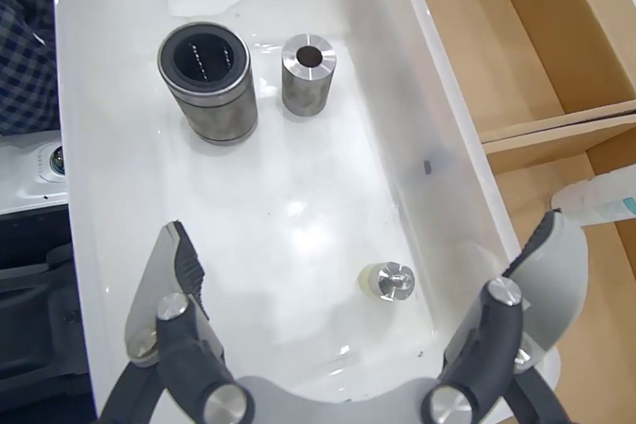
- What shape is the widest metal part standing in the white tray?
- It is a hollow cylinder with a round opening.
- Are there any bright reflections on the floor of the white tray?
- Yes, the light leaves a few bright, glossy spots on the tray's floor.
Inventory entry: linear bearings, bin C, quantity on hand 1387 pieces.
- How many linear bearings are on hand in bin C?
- There are 1387 pieces on hand.
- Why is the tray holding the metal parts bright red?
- The tray holding the metal parts is actually white, not red.
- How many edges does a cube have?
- A cube has 12 edges.
